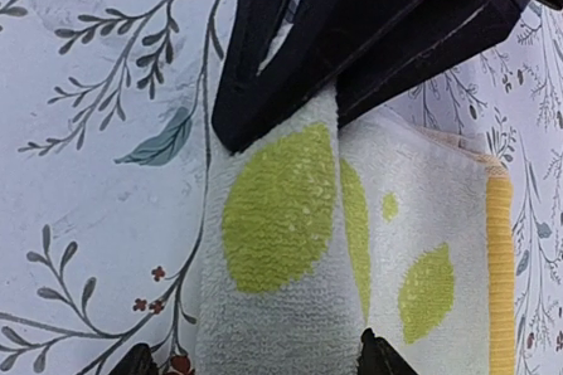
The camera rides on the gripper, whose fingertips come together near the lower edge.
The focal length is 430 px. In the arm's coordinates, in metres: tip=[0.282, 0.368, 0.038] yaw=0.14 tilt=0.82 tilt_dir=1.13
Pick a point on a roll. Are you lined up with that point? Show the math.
Roll: pixel (277, 271)
Where the gripper would land if lowered straight down: (259, 360)
Error right in the picture ≈ 0.002 m
Error up in the picture ≈ 0.022 m
Picture right, in the arm's axes = (cos(yaw), sin(yaw)) = (cos(0.14), sin(0.14)) = (0.990, 0.140)
Picture up, in the arm's axes = (-sin(yaw), cos(yaw)) = (-0.140, 0.990)
Move = error right · picture right + error up · picture up = 0.002 · (0.990, 0.140) + 0.022 · (-0.140, 0.990) = (-0.001, 0.022) m
Target = tip + move = (0.282, 0.368) + (-0.001, 0.022) = (0.281, 0.390) m
Length of the move = √((-0.001)² + 0.022²) = 0.022 m
Lined up (within 0.02 m)? 0.022 ≥ 0.02, so no
